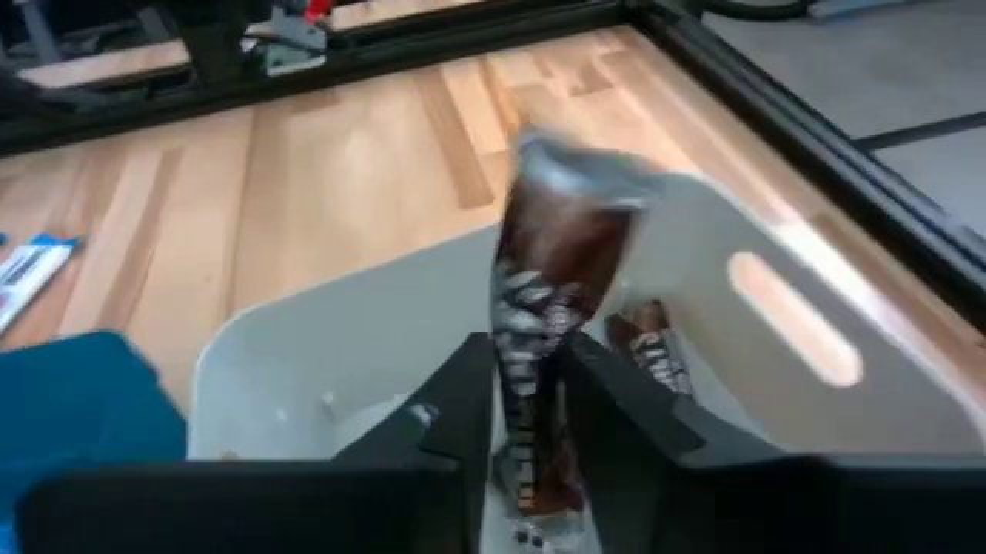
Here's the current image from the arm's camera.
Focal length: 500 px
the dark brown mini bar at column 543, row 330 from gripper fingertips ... 0.7 in
